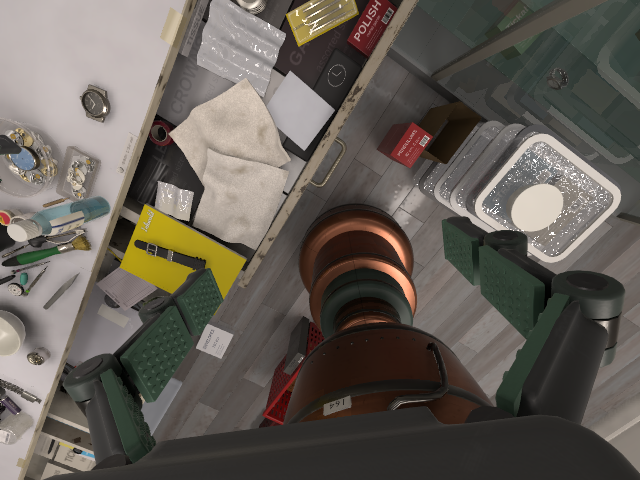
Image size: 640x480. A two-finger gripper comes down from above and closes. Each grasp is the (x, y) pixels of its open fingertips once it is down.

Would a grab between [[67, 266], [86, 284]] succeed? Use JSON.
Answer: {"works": false, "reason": "off_balance"}

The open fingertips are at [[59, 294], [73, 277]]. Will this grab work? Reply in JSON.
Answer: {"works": false, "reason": "slips"}

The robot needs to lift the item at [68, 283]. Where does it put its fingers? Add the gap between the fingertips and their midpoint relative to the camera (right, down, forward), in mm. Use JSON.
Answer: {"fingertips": [[54, 278], [76, 295]], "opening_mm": 46, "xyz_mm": [-479, 88, 531]}

